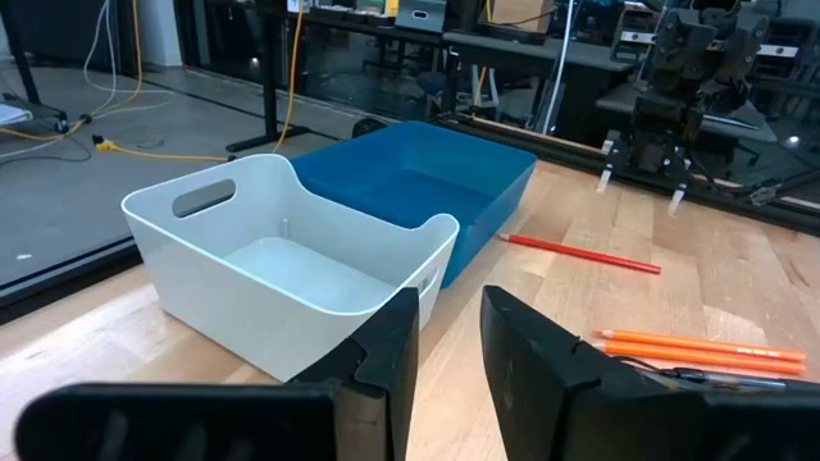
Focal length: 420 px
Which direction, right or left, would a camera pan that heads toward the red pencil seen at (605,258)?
Right.

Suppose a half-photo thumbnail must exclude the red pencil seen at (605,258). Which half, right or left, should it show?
Left.

